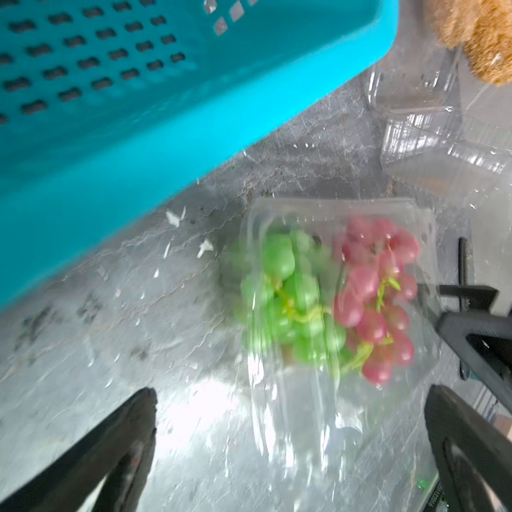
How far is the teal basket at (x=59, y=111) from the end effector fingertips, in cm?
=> Approx. 15.2cm
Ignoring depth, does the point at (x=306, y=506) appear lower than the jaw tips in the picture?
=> Yes
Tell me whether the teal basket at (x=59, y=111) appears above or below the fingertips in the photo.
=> Above
